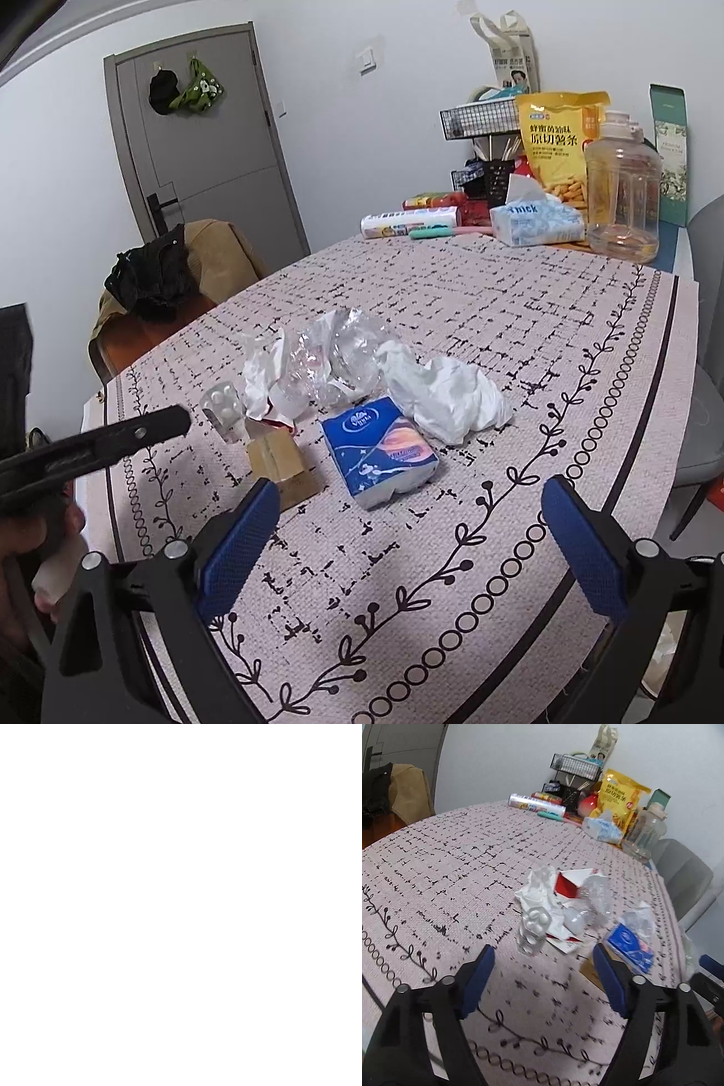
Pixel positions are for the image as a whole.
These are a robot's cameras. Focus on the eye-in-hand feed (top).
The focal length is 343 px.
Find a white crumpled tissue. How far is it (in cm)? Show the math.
Pixel: (448, 398)
Endpoints: (390, 340), (482, 429)
Span in the image = sqrt((482 - 390)^2 + (429 - 340)^2) = 128 px
Physical span ≈ 8.2 cm
Distance from the camera = focal length * physical span / span in the image = 343 * 8.2 / 128 = 22.0 cm
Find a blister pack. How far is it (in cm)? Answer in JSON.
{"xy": [224, 410], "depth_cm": 25.9}
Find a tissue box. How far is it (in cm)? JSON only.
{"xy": [538, 221], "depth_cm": 45.7}
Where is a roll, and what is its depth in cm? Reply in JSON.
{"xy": [409, 222], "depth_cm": 60.2}
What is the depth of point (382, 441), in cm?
20.1
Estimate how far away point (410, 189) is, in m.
1.166
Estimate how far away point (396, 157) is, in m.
1.110
